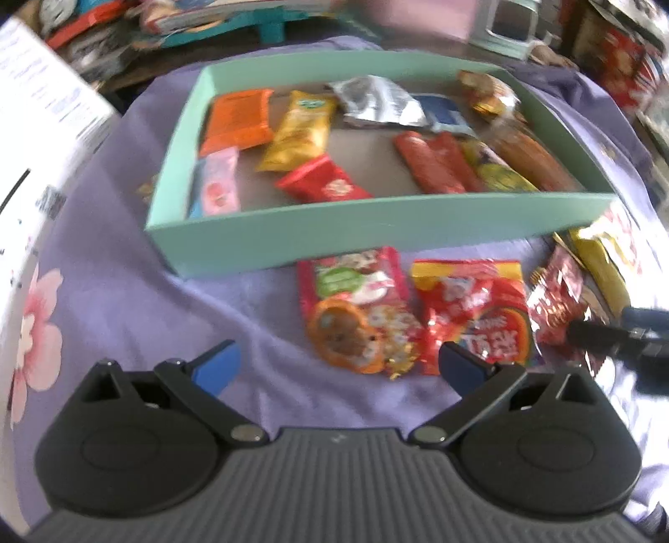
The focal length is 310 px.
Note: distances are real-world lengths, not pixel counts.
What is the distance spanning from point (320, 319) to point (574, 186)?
0.852 ft

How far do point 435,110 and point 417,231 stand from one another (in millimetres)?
186

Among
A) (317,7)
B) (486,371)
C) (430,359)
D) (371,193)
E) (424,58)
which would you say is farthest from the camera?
(317,7)

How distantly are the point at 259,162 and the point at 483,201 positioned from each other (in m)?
0.186

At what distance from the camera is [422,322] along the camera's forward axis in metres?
0.181

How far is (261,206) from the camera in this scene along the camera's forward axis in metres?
0.233

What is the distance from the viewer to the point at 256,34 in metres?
0.423

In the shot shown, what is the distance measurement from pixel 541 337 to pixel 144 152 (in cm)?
39.9

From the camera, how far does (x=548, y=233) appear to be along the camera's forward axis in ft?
0.757

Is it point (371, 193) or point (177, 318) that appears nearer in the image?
point (177, 318)

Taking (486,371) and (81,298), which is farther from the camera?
(81,298)

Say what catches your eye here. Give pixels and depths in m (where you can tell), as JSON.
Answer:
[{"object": "red rainbow candy bag", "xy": [472, 309], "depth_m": 0.176}, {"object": "white printed box", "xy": [45, 125]}, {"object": "shiny dark red packet", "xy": [556, 296], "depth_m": 0.193}, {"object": "orange round snack", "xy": [343, 334], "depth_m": 0.173}, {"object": "pink-red packet", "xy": [356, 280], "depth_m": 0.190}, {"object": "shallow teal tray", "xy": [334, 238], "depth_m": 0.190}]

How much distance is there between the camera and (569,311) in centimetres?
18.6

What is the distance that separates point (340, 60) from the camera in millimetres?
295

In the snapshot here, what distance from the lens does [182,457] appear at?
4.8 centimetres

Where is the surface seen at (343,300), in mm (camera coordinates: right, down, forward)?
(3, 18, 178)

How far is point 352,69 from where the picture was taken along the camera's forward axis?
1.006 ft

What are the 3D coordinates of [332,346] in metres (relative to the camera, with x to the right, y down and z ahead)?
(-0.003, 0.045, 0.175)
